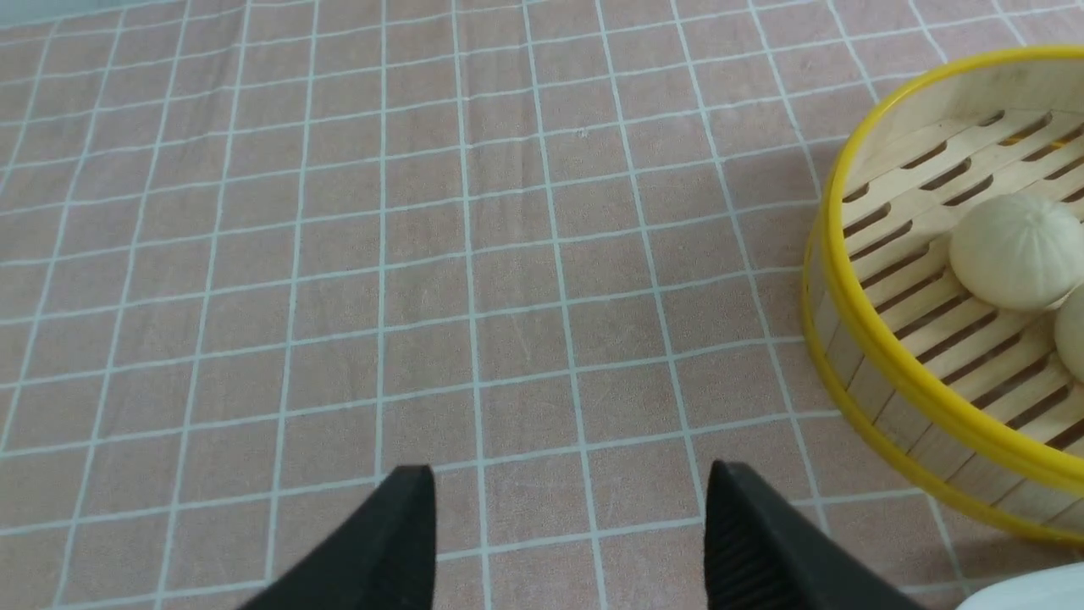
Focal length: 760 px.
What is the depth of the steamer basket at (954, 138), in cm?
35.9
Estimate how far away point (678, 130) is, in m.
0.448
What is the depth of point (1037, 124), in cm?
39.0
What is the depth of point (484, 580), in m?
0.329
